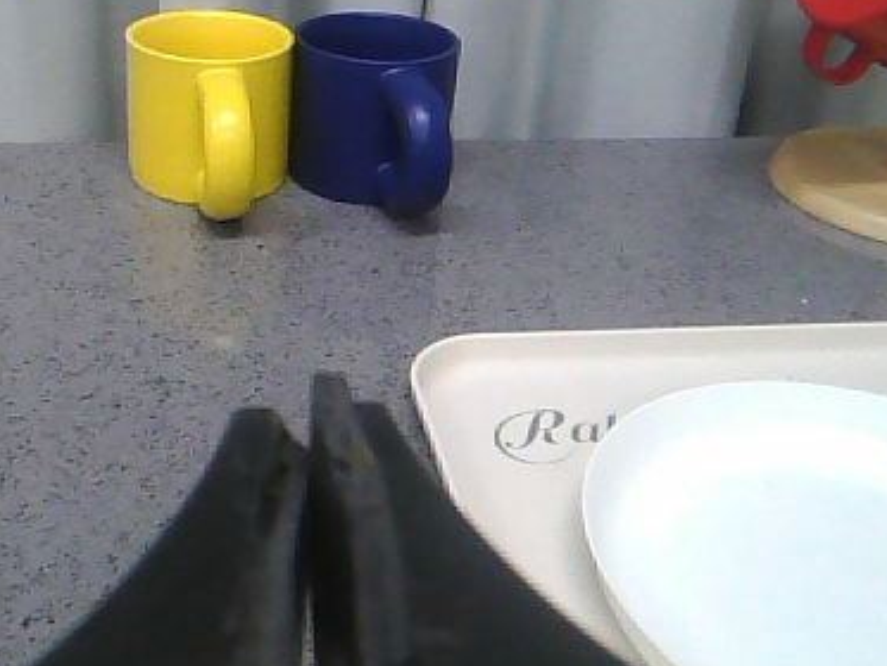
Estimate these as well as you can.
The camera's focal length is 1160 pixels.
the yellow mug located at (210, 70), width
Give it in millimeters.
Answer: roughly 84 mm
